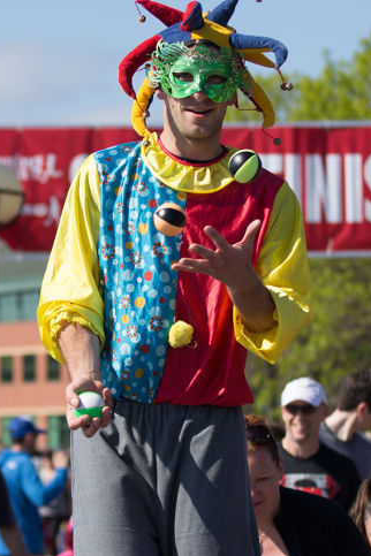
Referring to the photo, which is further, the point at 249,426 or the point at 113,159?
the point at 249,426

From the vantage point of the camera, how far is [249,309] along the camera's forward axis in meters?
3.90

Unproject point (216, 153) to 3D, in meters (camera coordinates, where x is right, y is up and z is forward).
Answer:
(0.08, 0.32, 4.24)

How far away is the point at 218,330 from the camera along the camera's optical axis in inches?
160

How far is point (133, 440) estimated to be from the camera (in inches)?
156

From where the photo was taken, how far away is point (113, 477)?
3.93m

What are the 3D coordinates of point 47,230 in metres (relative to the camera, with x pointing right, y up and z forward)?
(-1.45, 0.50, 17.47)

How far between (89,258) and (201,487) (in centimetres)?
63

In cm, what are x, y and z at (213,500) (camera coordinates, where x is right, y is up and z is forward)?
(7, -52, 394)

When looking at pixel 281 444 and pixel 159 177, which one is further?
pixel 281 444

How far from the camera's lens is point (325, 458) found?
8.37m

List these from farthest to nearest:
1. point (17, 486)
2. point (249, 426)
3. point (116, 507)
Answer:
point (17, 486) > point (249, 426) > point (116, 507)

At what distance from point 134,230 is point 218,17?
63 cm

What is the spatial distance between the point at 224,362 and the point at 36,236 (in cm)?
1350

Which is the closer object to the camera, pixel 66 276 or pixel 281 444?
pixel 66 276

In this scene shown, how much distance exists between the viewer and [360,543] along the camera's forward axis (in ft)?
18.7

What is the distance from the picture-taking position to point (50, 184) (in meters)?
17.6

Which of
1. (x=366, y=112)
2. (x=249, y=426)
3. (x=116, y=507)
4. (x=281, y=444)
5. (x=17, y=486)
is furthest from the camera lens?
(x=366, y=112)

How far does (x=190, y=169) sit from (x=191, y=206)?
0.10m

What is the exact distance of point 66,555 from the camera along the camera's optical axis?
11342 mm

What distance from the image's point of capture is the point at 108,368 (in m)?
4.05

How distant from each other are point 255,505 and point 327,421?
4.03 metres

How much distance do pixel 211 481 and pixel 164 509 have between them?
0.42 feet
